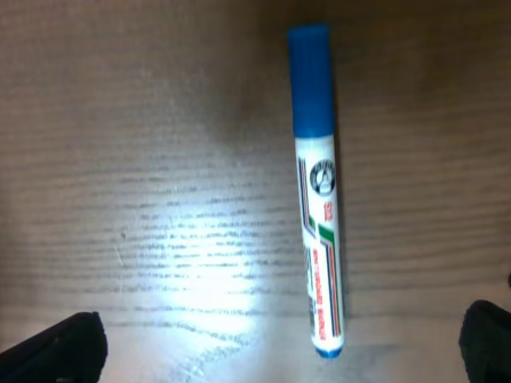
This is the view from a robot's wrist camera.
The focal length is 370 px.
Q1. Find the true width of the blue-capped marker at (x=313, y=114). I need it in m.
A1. 0.014 metres

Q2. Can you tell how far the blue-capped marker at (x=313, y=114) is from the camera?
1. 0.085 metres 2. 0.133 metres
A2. 2. 0.133 metres

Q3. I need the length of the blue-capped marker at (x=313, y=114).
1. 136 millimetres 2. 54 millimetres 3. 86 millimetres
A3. 1. 136 millimetres

